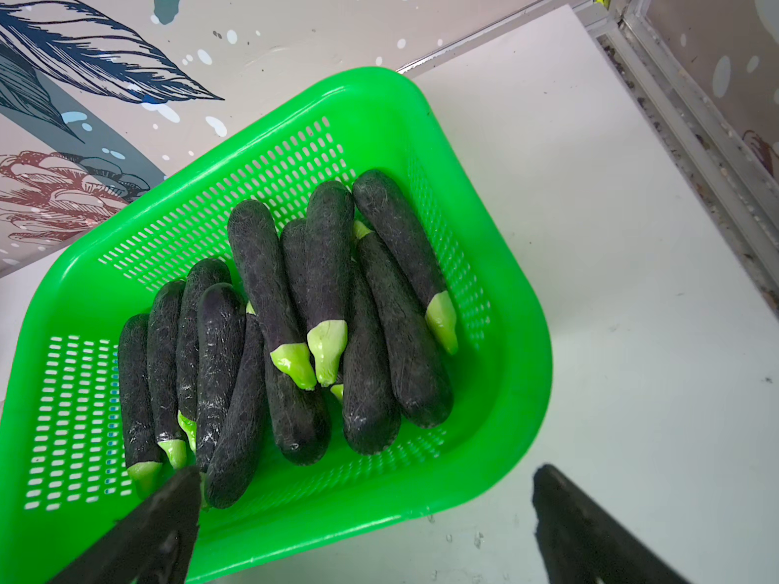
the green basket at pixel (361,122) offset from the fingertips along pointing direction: 22 cm
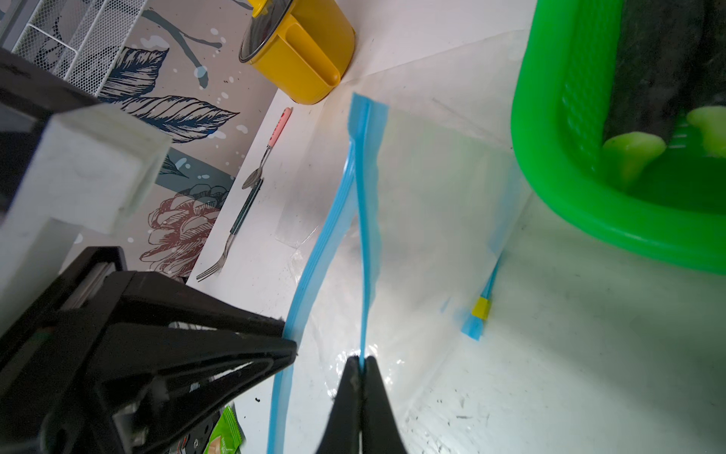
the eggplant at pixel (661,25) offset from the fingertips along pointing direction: 12 cm
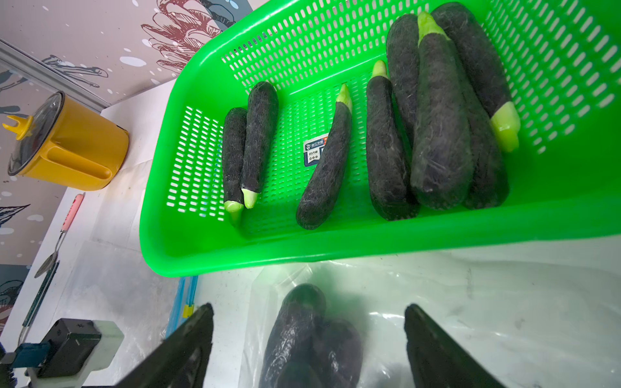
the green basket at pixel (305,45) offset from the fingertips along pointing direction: 25 cm
